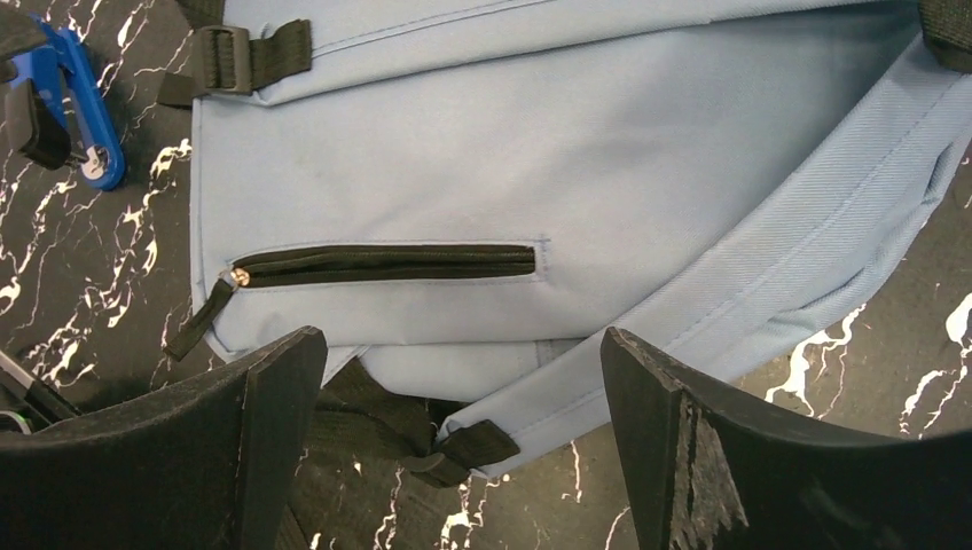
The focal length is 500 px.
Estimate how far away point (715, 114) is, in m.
0.208
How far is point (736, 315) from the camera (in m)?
0.206
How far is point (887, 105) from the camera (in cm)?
19.1
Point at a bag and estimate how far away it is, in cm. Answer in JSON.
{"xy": [508, 174], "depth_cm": 21.9}
